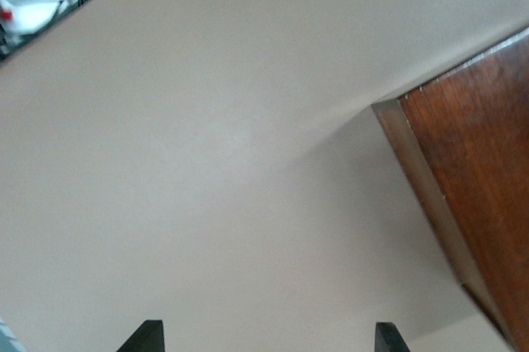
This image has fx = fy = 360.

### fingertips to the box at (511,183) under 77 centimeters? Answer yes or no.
yes

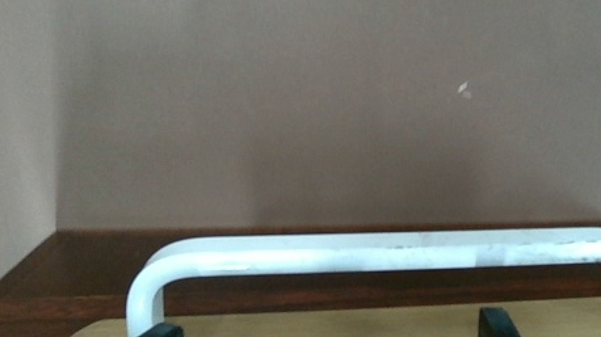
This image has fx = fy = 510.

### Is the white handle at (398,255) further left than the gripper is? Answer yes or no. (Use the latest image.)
no

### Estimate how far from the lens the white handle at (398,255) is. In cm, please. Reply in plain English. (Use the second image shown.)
Roughly 15.0 centimeters.

